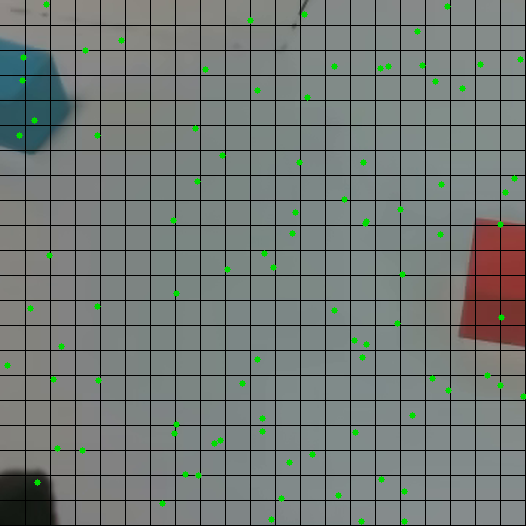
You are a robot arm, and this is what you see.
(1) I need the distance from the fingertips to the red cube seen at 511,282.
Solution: 24.3 centimetres
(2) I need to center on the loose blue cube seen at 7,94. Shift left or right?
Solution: left
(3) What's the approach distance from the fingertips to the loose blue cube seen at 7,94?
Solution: 34.2 centimetres
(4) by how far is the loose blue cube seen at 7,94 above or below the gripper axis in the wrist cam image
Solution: up: 0.7 centimetres
